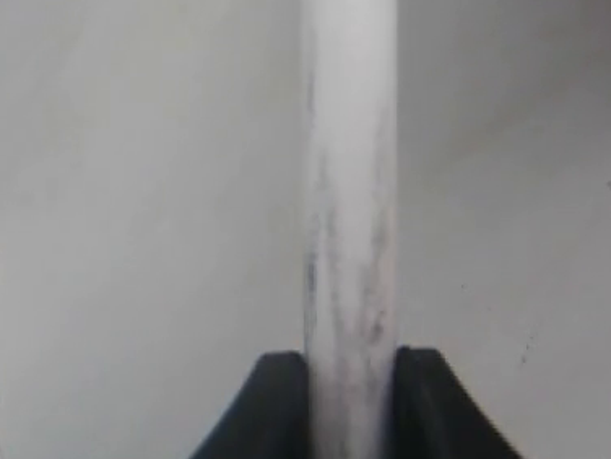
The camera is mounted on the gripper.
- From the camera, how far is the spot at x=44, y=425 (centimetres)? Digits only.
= 47.9
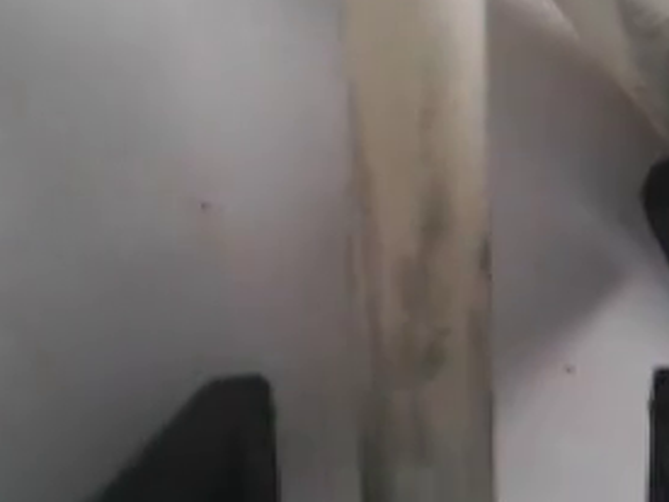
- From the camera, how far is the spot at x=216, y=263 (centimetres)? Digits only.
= 13.5
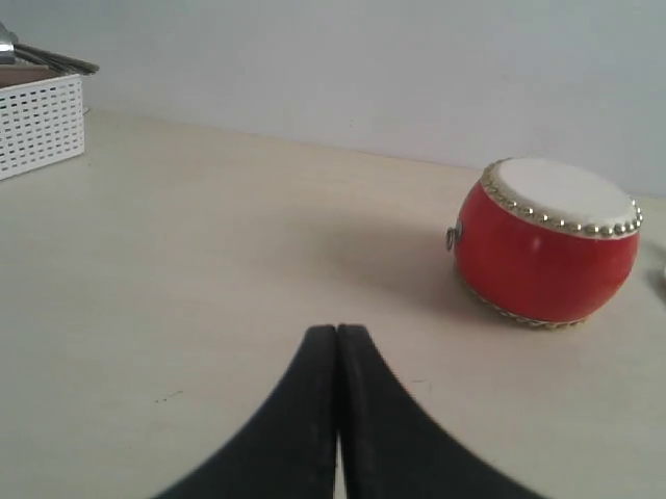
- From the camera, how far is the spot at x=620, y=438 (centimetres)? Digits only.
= 33.8
